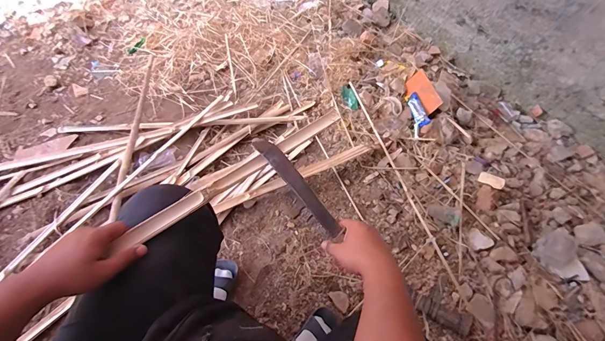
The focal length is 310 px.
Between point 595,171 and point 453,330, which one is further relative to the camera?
point 595,171

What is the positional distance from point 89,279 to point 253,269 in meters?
0.501

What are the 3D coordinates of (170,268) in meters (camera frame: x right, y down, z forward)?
(-0.207, 0.152, 0.482)

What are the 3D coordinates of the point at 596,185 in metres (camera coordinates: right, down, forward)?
(1.085, 0.054, 1.138)

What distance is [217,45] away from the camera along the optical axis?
1312 millimetres

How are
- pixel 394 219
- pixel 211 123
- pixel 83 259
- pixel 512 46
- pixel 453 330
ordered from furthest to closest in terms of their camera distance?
pixel 512 46 > pixel 211 123 > pixel 394 219 > pixel 453 330 > pixel 83 259

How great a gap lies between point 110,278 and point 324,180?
2.370 ft

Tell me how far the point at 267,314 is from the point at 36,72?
1332 mm

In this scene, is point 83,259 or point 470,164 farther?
point 470,164

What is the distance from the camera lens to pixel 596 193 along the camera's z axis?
111.5cm

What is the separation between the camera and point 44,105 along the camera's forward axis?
1.170 m

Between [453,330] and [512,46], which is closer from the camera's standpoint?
[453,330]

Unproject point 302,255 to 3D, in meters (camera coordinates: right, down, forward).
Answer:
(0.001, 0.254, 0.920)

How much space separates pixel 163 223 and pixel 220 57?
100.2cm

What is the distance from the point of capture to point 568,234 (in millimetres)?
1033

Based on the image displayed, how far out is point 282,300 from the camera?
0.846 meters

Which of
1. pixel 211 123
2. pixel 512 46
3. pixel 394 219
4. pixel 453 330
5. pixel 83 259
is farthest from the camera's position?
pixel 512 46

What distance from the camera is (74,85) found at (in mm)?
1230

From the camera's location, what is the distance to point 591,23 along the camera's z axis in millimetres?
1050

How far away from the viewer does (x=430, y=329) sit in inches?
33.01

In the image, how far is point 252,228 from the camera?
0.950 m

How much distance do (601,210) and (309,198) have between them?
1181mm

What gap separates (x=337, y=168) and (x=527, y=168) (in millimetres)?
713
